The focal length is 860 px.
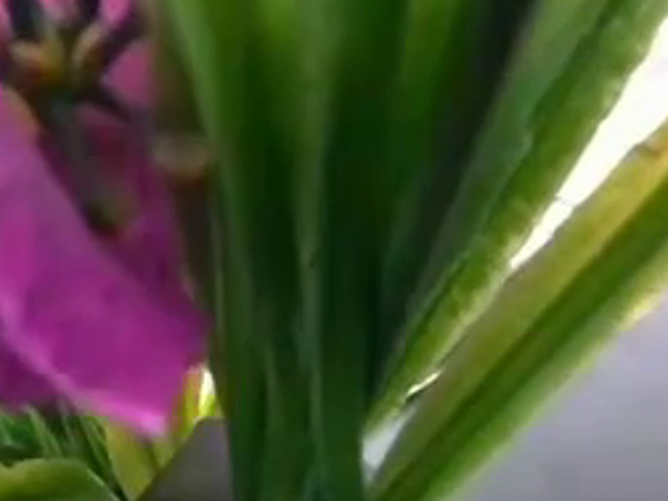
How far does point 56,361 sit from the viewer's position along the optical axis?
0.09 m

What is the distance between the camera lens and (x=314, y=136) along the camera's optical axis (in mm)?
75

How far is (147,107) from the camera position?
8.1cm

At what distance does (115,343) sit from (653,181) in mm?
52

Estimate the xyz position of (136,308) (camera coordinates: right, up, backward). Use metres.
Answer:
(-0.020, -0.006, -0.086)

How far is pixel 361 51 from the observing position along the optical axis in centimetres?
7.3

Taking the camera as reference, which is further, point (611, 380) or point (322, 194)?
point (611, 380)

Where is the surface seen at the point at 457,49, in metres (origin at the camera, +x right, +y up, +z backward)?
(0.009, 0.016, -0.073)

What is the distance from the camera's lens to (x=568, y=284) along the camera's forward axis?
0.08 metres

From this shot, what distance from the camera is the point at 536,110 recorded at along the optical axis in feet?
0.25

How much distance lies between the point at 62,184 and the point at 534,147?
1.75 inches

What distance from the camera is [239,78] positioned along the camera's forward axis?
7.3 centimetres

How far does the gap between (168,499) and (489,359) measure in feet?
0.11

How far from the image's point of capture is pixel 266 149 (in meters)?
0.08

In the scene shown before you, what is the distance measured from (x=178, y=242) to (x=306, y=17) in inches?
1.01

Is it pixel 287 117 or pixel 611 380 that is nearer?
pixel 287 117

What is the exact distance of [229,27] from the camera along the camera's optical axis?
72 millimetres

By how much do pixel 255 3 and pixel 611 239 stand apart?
0.122ft

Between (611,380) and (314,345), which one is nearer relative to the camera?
(314,345)

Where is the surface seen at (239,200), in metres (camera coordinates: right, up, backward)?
(-0.009, 0.004, -0.077)
